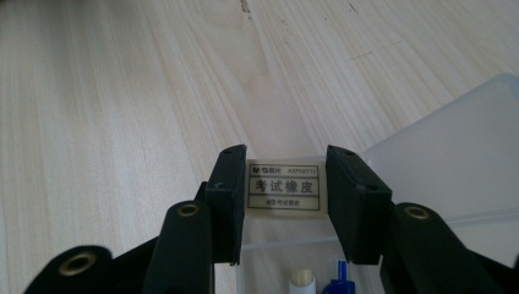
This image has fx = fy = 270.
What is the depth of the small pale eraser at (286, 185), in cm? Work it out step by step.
True size ≈ 2.0 cm
Opposite edges: (286, 161), (286, 216)
Size in the image = 216 - 161 = 55 px
Depth = focal length * true size / size in the image = 270 * 2.0 / 55 = 9.8 cm
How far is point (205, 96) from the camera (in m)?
0.180
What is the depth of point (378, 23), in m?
0.210
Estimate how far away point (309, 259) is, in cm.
14.3
